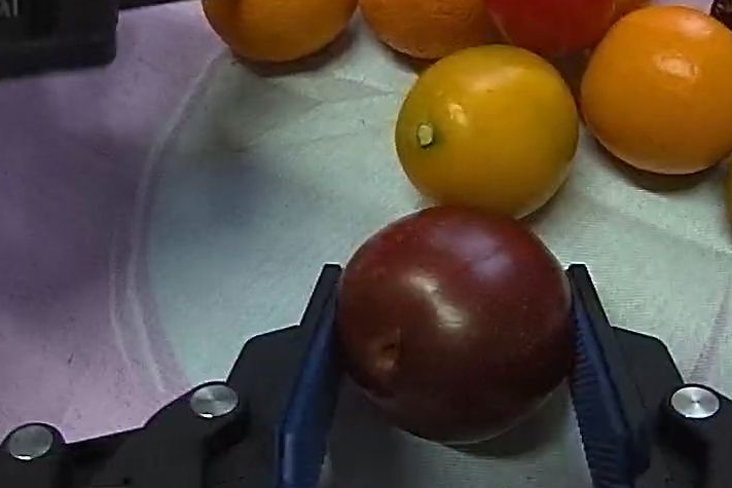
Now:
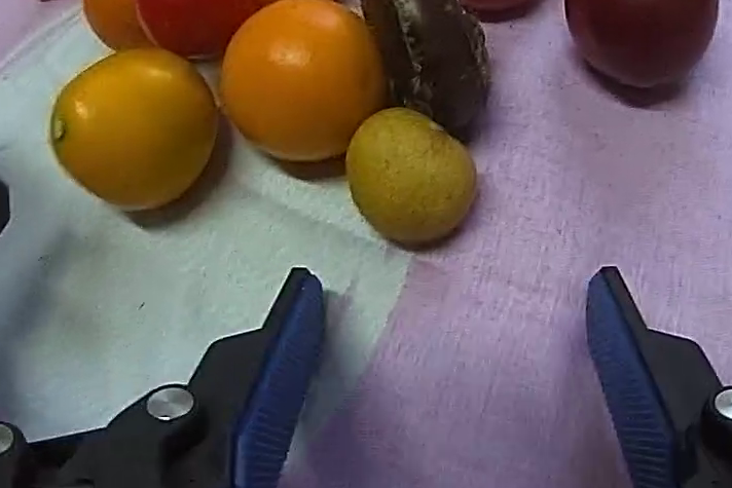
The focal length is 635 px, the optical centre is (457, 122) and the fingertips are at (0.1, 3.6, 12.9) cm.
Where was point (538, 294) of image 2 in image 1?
out of view
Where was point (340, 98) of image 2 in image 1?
[725, 114]
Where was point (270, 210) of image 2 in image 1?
[625, 224]
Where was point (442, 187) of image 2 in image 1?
out of view
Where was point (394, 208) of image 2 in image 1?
out of view
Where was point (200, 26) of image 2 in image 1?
[566, 26]
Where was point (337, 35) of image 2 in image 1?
[725, 50]
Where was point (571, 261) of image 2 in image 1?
out of view
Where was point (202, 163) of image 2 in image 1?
[564, 175]
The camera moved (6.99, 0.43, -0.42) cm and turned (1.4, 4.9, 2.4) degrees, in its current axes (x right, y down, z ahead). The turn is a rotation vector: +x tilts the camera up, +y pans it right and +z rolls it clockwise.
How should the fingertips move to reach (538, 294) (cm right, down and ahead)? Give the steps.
Match in image 1: out of view, so can't triangulate
Depth ≈ 12.8 cm
Right of the camera = (x - centre x) · depth / focal length = (538 - 457) · 12.8 / 635 = 1.6 cm
Down from the camera = (y - centre y) · depth / focal length = (294 - 122) · 12.8 / 635 = 3.5 cm
From the fingertips = (right, down, depth) - fingertips = (1.6, 3.5, 12.8) - (0.1, 3.6, 12.9) = (1.5, -0.1, -0.1) cm
Would the fingertips close on that exact spot? yes
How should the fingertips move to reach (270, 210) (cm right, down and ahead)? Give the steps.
Match in image 1: (625, 224)
Lens distortion: small
Without the rotation = (625, 224) rotated by (-1.4, -4.9, -2.4) degrees = (573, 232)
Shift in x = 573 - 270 = 303 px
Pixels from centre = 573 - 457 = 116 px
Depth = (focal length · move right - pixels from centre · move ahead) / shift = (635 · 6.99 - 116 · (-0.42)) / 303 = (4438.65 - (-48.72)) / 303 = 4487.37 / 303 = 14.8 cm
Right of the camera = (x - centre x) · depth / focal length = (270 - 457) · 14.8 / 635 = -4.4 cm
Down from the camera = (y - centre y) · depth / focal length = (210 - 122) · 14.8 / 635 = 2.1 cm
From the fingertips = (right, down, depth) - fingertips = (-4.4, 2.1, 14.8) - (0.1, 3.6, 12.9) = (-4.5, -1.5, 1.9) cm
Would the fingertips close on that exact spot? no
